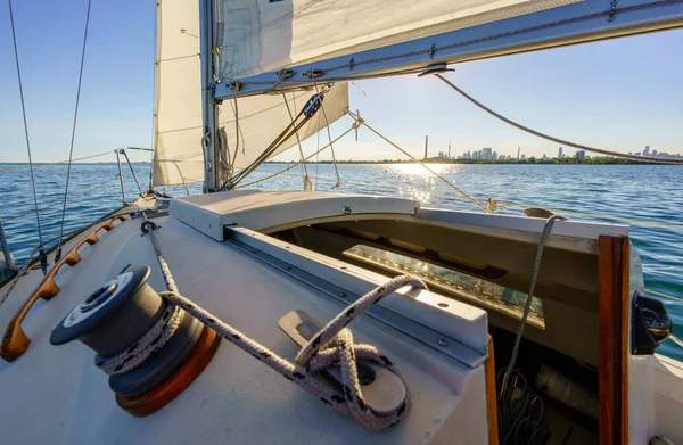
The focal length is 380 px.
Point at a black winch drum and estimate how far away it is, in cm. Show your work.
Location: (126, 328)
Endpoints: (80, 304), (183, 359)
Span in the image = √((183 − 80)² + (359 − 304)²) = 117 px
Real span ≈ 11.9 cm
Distance = focal length × real span / span in the image = 380 × 11.9 / 117 = 38.6 cm
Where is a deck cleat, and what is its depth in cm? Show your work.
Location: (368, 372)
Endpoints: (281, 318), (403, 405)
Span in the image = √((403 − 281)² + (405 − 318)²) = 150 px
Real span ≈ 14.1 cm
Distance = focal length × real span / span in the image = 380 × 14.1 / 150 = 35.7 cm
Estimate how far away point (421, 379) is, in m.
0.378
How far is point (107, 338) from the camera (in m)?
0.375
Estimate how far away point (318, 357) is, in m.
0.351
